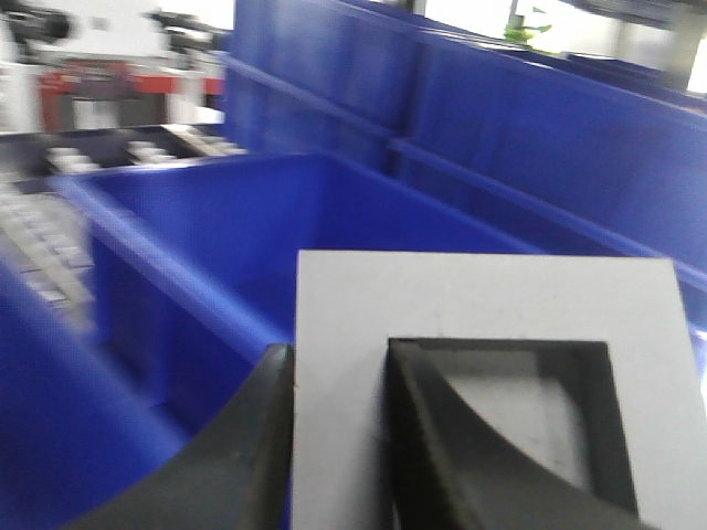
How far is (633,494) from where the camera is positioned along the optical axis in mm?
112

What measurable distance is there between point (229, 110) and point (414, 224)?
0.597 m

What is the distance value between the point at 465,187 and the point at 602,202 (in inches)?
7.02

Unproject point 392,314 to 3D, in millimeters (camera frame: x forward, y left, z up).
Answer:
(120, -11, -16)

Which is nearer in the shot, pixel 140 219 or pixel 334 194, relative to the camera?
pixel 140 219

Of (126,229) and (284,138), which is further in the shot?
(284,138)

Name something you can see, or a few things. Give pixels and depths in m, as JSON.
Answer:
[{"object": "blue bin", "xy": [166, 203], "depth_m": 0.593}]

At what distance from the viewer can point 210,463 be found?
2.84 inches

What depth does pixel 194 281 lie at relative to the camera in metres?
0.380

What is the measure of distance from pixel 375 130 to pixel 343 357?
76.9 centimetres

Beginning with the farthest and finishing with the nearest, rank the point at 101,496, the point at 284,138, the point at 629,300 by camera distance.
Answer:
the point at 284,138 → the point at 101,496 → the point at 629,300

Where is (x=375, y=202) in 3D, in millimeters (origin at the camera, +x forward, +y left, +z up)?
(711, -42, 50)

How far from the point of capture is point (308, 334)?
0.115 meters

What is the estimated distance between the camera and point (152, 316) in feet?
1.542

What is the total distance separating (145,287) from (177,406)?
4.65 inches

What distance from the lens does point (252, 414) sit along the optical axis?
85 mm

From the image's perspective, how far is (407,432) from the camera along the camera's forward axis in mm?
96

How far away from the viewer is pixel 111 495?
0.225m
